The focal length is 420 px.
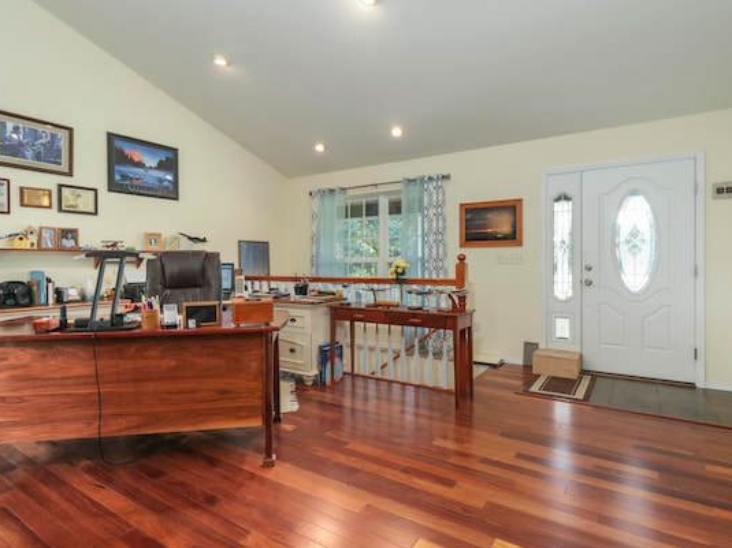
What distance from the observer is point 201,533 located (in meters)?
1.79

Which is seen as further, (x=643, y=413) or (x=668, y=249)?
(x=668, y=249)

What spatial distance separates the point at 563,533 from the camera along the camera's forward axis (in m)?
1.73

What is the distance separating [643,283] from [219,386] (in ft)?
12.7

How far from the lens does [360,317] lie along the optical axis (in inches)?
152

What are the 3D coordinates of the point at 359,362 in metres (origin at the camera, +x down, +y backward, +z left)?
(0.96, -4.51, 0.07)

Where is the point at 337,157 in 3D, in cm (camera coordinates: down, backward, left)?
(-151, -548, 37)

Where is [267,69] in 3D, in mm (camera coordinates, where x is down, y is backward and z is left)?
(-1942, -4027, 927)

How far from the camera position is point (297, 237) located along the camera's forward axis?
245 inches

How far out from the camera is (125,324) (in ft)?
7.72

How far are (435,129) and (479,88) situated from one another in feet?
2.57

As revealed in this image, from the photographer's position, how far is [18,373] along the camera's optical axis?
2256 mm

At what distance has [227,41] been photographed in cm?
376

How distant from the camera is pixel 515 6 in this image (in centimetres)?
292

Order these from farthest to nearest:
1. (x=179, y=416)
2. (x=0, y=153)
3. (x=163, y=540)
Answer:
(x=0, y=153) → (x=179, y=416) → (x=163, y=540)

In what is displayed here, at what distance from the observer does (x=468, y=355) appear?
3.52 meters

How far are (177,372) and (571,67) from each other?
3661 millimetres

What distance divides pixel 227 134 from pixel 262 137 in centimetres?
47

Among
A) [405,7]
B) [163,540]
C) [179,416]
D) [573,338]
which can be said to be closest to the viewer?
[163,540]

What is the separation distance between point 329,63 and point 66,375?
3.15 m

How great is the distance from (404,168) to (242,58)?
223 centimetres

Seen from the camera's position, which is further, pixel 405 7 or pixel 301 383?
pixel 301 383

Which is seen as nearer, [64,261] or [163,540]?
[163,540]
